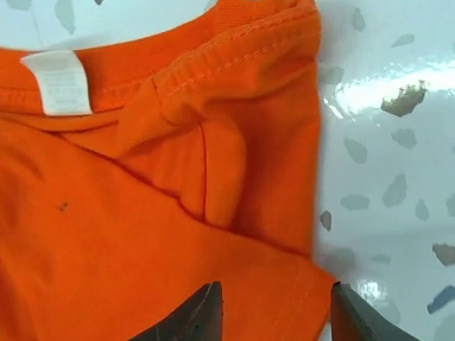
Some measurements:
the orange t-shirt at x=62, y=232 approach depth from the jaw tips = 2.7 inches
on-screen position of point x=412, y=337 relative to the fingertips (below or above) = below
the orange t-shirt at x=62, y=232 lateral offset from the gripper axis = left: 4.2 inches
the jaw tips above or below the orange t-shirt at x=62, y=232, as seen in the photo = below
